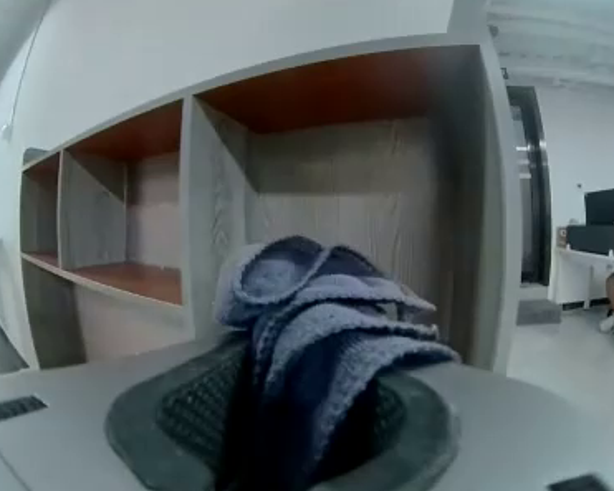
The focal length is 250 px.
i need the depth for the cloth at column 303, row 364
Answer in cm.
Answer: 8.5
Pick the farther one: point column 287, row 80 or point column 432, row 138.
Answer: point column 432, row 138
If you measured straight from point column 83, row 346 to the cloth at column 303, row 364 with a ruler, what would you get, in cm?
Answer: 81.6
What's the camera-distance offset of point column 225, row 42 beyond point column 391, row 352, in cm?
Answer: 25.5
